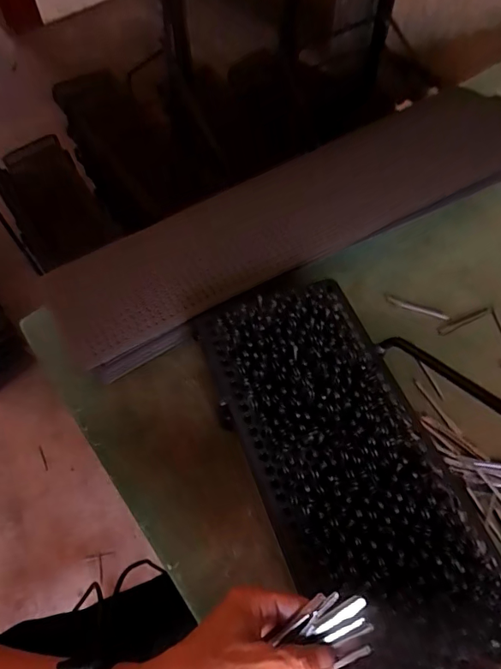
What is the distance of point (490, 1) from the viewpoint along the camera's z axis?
1081 millimetres

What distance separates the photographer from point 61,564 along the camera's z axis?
930 millimetres

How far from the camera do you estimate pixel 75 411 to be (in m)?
0.46

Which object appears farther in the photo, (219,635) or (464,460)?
(464,460)

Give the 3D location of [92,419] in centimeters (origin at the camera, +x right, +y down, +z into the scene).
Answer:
(-15.6, 8.5, 45.3)

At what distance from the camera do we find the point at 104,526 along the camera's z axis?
97.2 cm

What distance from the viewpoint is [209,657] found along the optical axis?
0.24 meters

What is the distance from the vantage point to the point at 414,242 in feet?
1.98

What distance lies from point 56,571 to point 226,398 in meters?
0.77

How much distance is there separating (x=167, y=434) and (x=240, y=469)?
0.08 metres

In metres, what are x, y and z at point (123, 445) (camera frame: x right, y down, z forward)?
(-0.123, 0.110, 0.446)

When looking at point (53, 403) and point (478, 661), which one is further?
point (53, 403)

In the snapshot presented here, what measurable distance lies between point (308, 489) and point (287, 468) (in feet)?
0.08

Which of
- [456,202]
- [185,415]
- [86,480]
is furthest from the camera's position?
[86,480]

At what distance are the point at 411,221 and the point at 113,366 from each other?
0.39 metres

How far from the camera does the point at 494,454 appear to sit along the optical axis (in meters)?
0.45

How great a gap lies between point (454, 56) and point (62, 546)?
139.3 cm

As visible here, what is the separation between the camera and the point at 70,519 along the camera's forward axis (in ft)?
3.20

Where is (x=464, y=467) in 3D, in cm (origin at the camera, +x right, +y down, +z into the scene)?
(19.6, 12.6, 44.4)

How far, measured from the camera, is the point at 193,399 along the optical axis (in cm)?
48.7

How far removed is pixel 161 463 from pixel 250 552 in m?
0.12

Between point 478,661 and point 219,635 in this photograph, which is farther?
point 478,661

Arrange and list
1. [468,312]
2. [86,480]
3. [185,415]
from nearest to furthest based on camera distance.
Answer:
[185,415]
[468,312]
[86,480]
